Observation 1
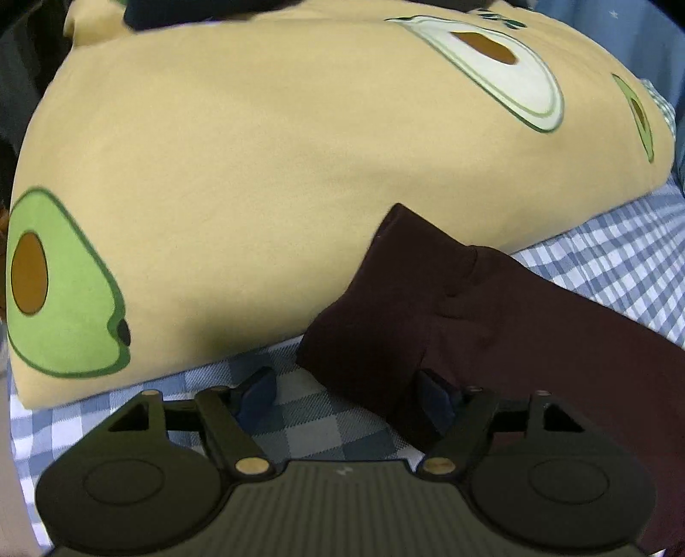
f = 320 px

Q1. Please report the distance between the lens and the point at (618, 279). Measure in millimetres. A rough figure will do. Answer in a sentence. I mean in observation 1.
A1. The distance from the camera to the point at (618, 279) is 197 mm.

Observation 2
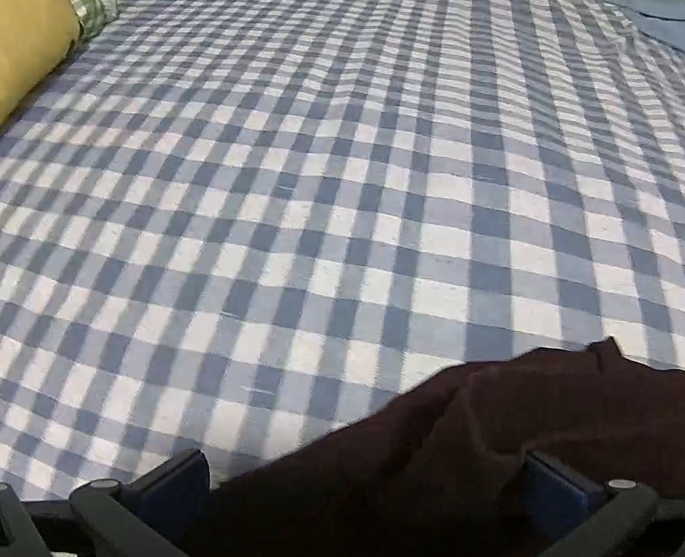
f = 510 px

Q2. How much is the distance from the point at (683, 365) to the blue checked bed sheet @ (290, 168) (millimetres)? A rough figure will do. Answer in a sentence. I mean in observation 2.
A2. distance from the point at (683, 365) to the blue checked bed sheet @ (290, 168) is roughly 298 mm

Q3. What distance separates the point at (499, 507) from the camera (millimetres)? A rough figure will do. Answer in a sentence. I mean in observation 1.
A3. The camera sees the point at (499, 507) at a depth of 44 mm.

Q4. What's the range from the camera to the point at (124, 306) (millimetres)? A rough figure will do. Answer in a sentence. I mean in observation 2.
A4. From the lens, the point at (124, 306) is about 279 mm away.

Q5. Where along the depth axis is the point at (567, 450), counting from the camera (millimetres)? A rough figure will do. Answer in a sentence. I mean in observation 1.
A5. The range from the camera to the point at (567, 450) is 55 mm.

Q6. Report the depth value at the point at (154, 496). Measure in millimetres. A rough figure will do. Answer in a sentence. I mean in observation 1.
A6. From where the picture was taken, the point at (154, 496) is about 44 mm away.

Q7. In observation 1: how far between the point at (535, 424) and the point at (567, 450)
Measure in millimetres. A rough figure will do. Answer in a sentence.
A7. distance from the point at (535, 424) to the point at (567, 450) is roughly 16 mm

